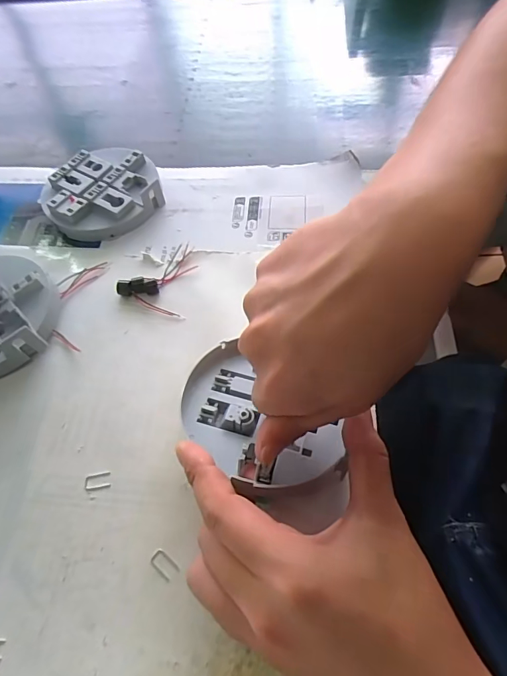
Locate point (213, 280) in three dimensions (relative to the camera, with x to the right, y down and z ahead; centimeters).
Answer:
(-3.2, -4.6, 34.6)

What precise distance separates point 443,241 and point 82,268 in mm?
283

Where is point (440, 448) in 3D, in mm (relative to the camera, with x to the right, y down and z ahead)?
(161, 95, 379)

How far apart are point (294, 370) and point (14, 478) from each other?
0.668ft

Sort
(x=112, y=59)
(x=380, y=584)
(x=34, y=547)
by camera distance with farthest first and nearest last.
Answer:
(x=112, y=59)
(x=34, y=547)
(x=380, y=584)

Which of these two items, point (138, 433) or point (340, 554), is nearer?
point (340, 554)

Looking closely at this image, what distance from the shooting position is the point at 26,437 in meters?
0.290

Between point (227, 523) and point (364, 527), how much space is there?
0.208 ft

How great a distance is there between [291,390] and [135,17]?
2.105 ft

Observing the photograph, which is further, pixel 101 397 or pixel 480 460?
pixel 480 460

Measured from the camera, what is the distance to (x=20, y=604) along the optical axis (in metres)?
0.242

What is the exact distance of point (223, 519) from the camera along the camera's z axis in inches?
7.72

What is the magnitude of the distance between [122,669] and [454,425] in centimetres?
30.6

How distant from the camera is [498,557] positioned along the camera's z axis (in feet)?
1.085

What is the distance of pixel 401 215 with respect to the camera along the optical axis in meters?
0.178

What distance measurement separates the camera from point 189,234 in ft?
1.218

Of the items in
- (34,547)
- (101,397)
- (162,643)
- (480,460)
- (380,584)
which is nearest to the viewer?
(380,584)

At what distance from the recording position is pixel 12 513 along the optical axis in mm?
266

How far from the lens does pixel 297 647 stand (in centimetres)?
18.2

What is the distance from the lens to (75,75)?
0.533 meters

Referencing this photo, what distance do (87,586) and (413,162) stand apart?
0.278m

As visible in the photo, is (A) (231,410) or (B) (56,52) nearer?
(A) (231,410)

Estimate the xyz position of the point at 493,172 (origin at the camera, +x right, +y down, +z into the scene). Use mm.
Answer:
(100, -69, 182)
